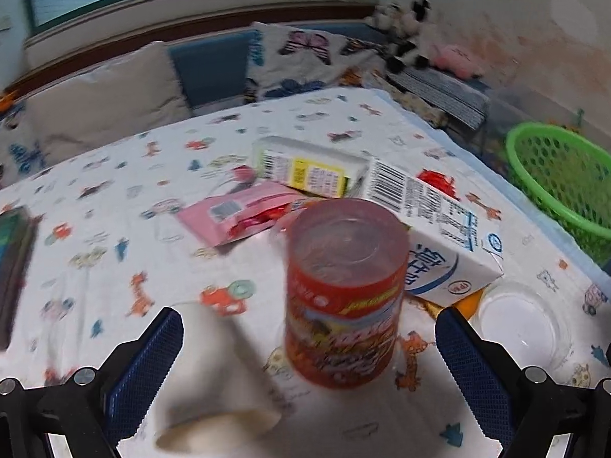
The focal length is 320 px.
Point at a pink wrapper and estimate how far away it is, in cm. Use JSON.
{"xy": [241, 216], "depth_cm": 28.6}
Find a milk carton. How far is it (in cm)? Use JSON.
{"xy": [431, 232], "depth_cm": 16.6}
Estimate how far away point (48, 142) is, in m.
0.828
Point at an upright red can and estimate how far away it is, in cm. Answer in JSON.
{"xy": [346, 299], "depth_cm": 12.6}
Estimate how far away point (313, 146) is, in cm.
34.8
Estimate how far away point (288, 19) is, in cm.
133.8
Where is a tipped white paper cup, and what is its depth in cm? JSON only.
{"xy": [215, 386], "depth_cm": 13.8}
